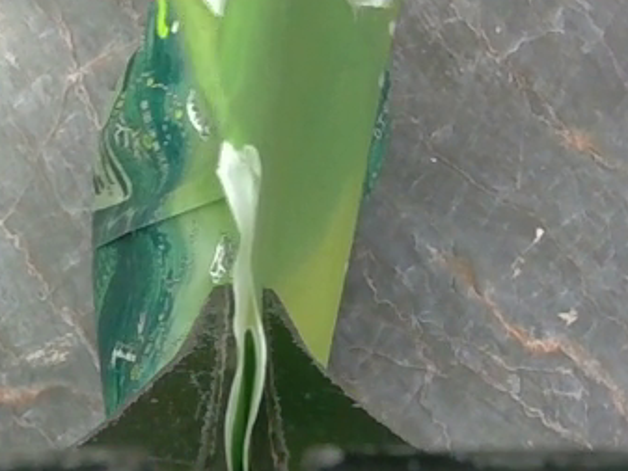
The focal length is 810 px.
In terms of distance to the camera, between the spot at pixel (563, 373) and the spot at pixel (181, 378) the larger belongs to the spot at pixel (563, 373).
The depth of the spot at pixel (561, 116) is 44.9 cm.
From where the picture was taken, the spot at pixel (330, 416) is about 8.9 cm away.
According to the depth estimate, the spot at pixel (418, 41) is 42.9 cm from the camera.
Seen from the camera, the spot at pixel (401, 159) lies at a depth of 42.5 cm.
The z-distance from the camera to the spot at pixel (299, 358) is 10.8 cm.
